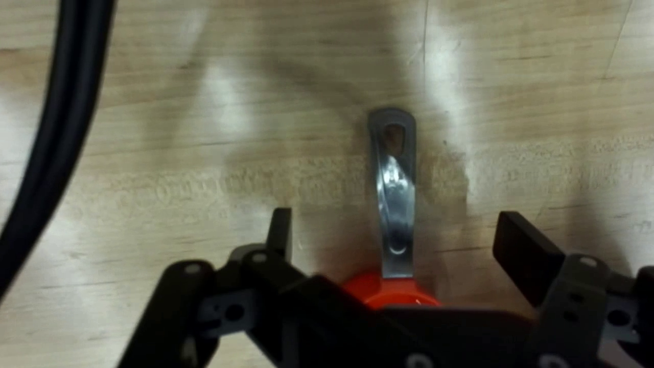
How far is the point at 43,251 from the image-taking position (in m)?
0.168

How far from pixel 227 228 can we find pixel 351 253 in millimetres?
59

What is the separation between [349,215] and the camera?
0.571 ft

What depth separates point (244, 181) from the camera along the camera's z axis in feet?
0.543

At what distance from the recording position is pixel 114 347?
18.6 cm

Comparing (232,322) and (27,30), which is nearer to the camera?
(232,322)

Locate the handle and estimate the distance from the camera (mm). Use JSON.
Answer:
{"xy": [397, 204], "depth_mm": 156}

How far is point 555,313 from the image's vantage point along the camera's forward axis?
0.086m

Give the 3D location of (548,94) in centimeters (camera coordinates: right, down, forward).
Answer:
(9.7, -4.0, 16.4)

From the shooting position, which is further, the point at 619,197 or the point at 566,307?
the point at 619,197

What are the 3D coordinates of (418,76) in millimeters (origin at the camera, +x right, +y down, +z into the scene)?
(38, -45, 158)

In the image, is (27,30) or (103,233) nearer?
(27,30)

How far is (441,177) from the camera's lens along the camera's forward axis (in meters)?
0.172

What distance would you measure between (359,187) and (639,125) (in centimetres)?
13.3

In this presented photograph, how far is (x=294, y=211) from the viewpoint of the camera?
6.74 inches

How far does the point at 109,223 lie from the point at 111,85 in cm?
6.0

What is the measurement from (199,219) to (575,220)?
0.592 ft

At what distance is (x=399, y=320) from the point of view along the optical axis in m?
0.089
